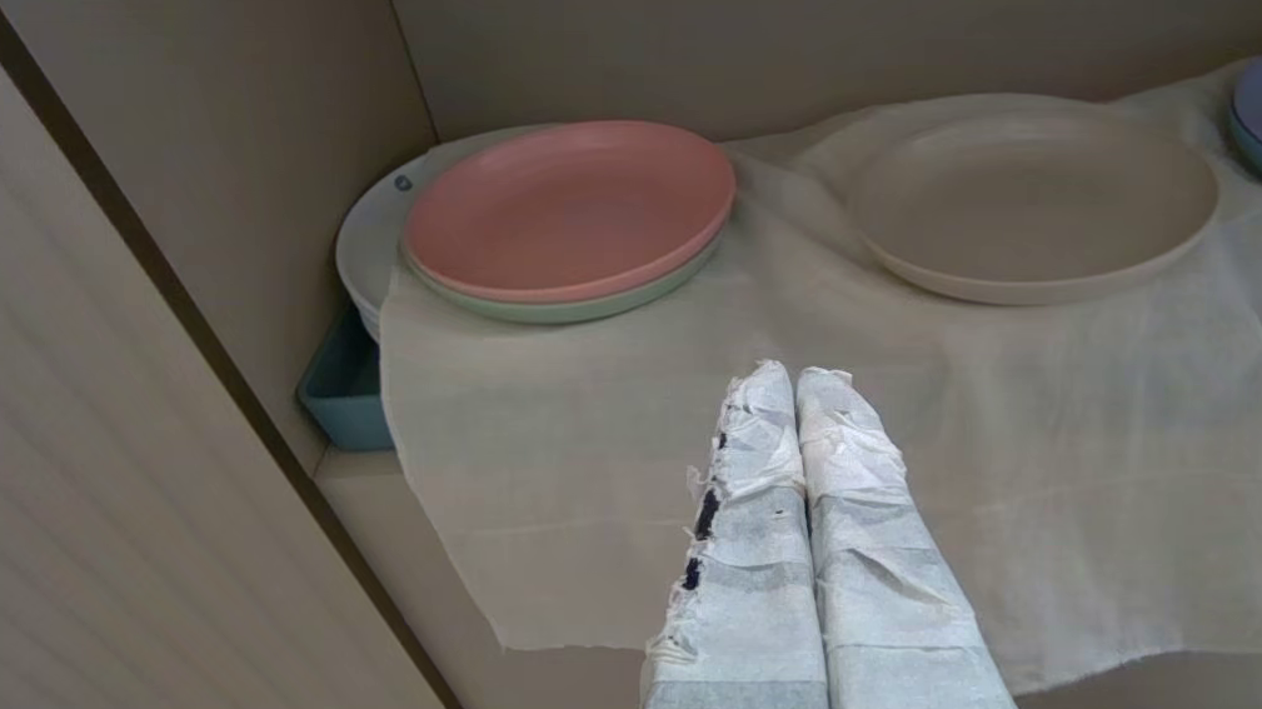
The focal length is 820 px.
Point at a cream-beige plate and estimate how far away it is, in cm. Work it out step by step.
Location: (1031, 209)
Edge pixels: (844, 215), (1219, 192)
Size in the image = √((1219 - 844)² + (215 - 192)²) = 376 px
Real size ≈ 20.7 cm
Distance from the camera = focal length · real size / size in the image = 820 · 20.7 / 376 = 45.1 cm
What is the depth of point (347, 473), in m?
0.470
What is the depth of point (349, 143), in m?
0.545
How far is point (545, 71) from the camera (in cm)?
65.9
